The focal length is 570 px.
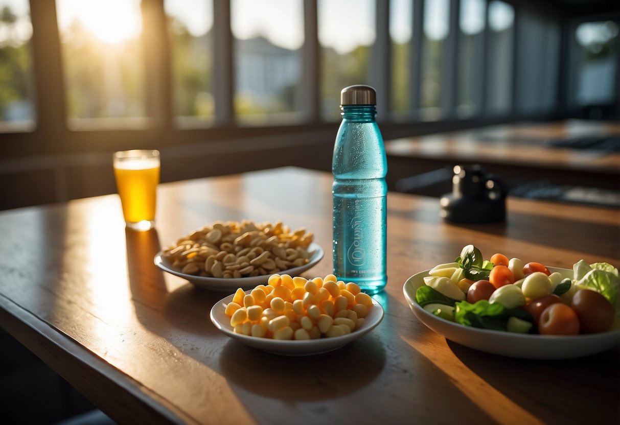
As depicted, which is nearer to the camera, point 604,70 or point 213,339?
point 213,339

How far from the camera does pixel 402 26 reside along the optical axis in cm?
783

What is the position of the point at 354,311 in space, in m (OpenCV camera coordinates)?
(0.05, 0.11, 0.65)

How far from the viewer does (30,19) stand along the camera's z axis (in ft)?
12.6

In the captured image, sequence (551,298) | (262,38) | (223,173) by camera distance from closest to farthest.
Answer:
(551,298) < (223,173) < (262,38)

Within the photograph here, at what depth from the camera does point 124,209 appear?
1.33 m

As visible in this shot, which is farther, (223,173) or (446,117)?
(446,117)

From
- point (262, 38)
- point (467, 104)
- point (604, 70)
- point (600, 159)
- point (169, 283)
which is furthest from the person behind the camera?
point (604, 70)

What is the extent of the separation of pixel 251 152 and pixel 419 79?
5.28 m

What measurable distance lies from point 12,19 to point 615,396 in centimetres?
427

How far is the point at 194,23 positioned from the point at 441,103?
497 cm

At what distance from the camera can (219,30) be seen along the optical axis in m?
5.35

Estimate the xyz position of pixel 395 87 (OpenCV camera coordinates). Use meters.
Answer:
(1.19, -1.73, 7.92)

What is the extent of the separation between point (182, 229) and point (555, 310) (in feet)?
2.96

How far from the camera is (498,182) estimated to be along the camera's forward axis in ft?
4.36

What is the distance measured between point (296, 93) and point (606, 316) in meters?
6.13

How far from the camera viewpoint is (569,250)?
1.11 metres

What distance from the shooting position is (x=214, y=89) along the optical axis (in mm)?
5484

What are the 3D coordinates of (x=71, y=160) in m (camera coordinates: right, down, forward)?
(-1.29, -0.28, 3.09)

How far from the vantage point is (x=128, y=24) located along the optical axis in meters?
4.58

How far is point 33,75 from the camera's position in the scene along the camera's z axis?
396cm

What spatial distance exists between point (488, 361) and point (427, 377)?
0.08 meters

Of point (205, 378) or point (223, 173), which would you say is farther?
point (223, 173)
